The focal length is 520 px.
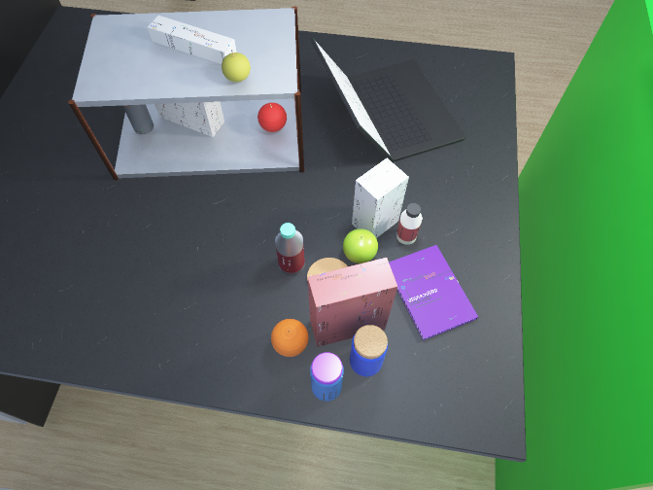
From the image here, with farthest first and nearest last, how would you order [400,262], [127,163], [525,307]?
[525,307] → [127,163] → [400,262]

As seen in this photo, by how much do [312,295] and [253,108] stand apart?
0.690 meters

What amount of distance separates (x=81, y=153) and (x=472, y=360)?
1090 millimetres

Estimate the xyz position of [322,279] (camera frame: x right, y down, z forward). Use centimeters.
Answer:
(-0.8, 6.2, 92.4)

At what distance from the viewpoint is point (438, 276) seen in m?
1.158

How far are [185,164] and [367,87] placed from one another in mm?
544

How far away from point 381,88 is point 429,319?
68.0cm

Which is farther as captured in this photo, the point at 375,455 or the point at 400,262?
the point at 375,455

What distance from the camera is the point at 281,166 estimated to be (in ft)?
4.273

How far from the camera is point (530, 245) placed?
1770 millimetres

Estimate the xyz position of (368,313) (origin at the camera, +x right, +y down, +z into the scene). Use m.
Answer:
(0.081, 0.132, 0.997)

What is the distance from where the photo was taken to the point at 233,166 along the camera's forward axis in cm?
130.2

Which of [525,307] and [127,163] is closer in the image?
[127,163]

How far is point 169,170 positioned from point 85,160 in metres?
0.234

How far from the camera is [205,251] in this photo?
1201mm

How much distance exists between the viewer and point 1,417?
5.872 ft

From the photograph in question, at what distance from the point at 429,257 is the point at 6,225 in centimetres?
100.9

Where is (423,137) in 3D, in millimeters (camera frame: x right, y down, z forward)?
(252, -280, 1354)

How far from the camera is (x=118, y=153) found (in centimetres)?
132.2

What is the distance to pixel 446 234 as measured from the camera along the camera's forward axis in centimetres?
122.6

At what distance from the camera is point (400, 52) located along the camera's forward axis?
152.8cm

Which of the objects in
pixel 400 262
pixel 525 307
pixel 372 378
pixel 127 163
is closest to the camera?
pixel 372 378
